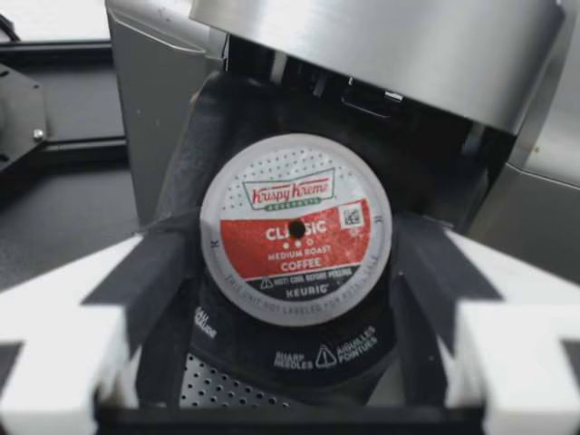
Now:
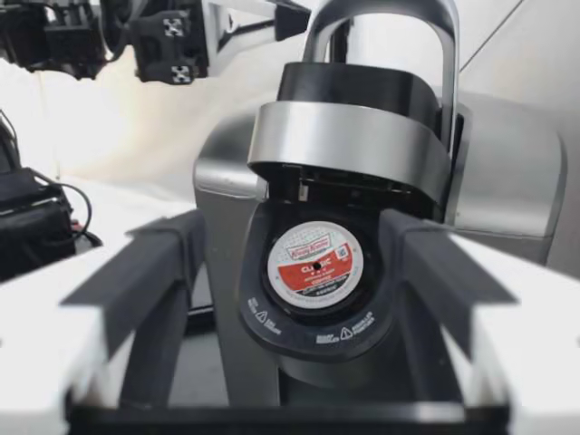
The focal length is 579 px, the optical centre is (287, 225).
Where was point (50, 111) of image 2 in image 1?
out of view
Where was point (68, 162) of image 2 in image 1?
out of view
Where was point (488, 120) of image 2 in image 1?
out of view
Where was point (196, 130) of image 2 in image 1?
out of view
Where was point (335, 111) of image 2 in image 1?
out of view
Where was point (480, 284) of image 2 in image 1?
on the gripper
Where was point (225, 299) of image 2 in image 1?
[150, 182]
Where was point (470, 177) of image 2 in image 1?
[571, 86]
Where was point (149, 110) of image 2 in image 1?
out of view
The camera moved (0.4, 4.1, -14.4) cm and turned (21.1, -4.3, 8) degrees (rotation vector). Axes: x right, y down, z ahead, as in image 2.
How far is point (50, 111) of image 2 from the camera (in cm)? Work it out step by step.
In image 1: out of view, so can't triangulate
Depth by eye ≈ 98.6 cm
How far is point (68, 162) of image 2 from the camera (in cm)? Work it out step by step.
In image 1: out of view, so can't triangulate
Depth by eye ≈ 103.1 cm
